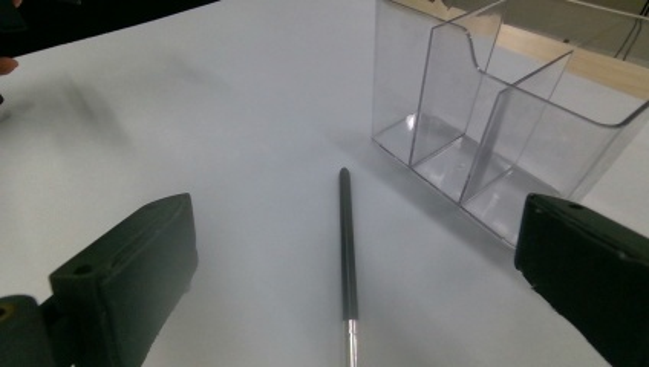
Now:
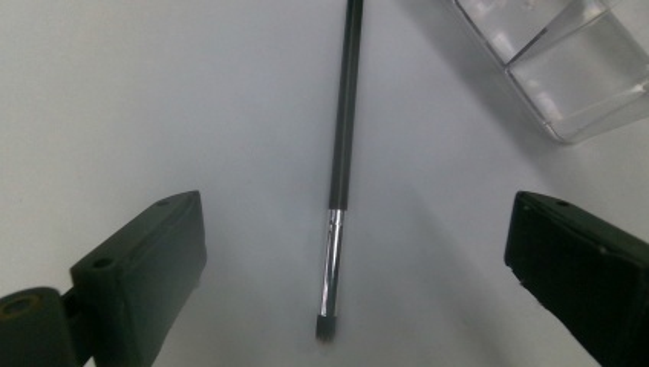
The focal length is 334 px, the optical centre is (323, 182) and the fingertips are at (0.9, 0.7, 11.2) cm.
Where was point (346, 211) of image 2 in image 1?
[358, 321]
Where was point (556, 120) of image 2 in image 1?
[507, 235]
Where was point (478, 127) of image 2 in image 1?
[451, 247]
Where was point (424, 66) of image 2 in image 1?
[401, 211]
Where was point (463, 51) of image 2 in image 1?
[426, 199]
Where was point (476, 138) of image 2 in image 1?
[452, 255]
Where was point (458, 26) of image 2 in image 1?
[419, 185]
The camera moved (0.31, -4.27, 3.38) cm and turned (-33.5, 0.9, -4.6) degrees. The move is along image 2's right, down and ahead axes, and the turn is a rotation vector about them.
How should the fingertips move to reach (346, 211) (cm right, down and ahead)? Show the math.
Same point in image 1: (358, 321)
Lens distortion: small
With the camera's turn undone = (358, 321) rotated by (33.5, -0.9, 4.6) degrees = (348, 120)
Shift in y = 120 - 211 = -91 px
Pixels from centre = 120 - 182 = -62 px
Depth = (focal length * move down - pixels from centre * move ahead) / shift = (334 * (-4.27) - (-62) * 3.38) / (-91) = (-1426.18 - (-209.56)) / (-91) = -1216.62 / (-91) = 13.4 cm
Right of the camera = (x - centre x) * depth / focal length = (346 - 323) * 13.4 / 334 = 0.9 cm
Down from the camera = (y - centre y) * depth / focal length = (211 - 182) * 13.4 / 334 = 1.2 cm
Offset = (right, down, depth) - fingertips = (0.9, 1.2, 13.4) - (0.9, 0.7, 11.2) = (0.0, 0.5, 2.2) cm
Between the fingers? no
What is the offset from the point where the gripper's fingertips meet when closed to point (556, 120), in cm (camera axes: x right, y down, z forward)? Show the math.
Same point in image 1: (507, 235)
Lens distortion: small
With the camera's turn undone = (507, 235) rotated by (33.5, -0.9, 4.6) degrees = (516, 47)
Shift in y = 47 - 120 = -73 px
Pixels from centre = 47 - 182 = -135 px
Depth = (focal length * move down - pixels from centre * move ahead) / shift = (334 * (-4.27) - (-135) * 3.38) / (-73) = (-1426.18 - (-456.3)) / (-73) = -969.88 / (-73) = 13.3 cm
Right of the camera = (x - centre x) * depth / focal length = (556 - 323) * 13.3 / 334 = 9.3 cm
Down from the camera = (y - centre y) * depth / focal length = (120 - 182) * 13.3 / 334 = -2.5 cm
Offset = (right, down, depth) - fingertips = (9.3, -2.5, 13.3) - (0.9, 0.7, 11.2) = (8.4, -3.2, 2.1) cm
Between the fingers? no
